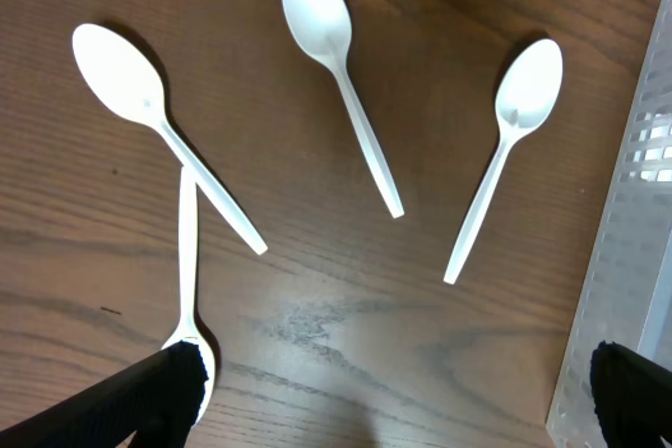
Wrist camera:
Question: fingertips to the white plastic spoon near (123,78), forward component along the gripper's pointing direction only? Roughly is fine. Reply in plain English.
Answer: Along the gripper's pointing direction, the white plastic spoon near (123,78) lies ahead of the fingertips by 19 centimetres.

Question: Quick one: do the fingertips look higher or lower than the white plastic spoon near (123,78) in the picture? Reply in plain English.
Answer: In the picture, the fingertips appear lower than the white plastic spoon near (123,78).

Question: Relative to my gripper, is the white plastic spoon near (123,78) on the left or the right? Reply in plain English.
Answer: To center on the white plastic spoon near (123,78), the arm must translate left.

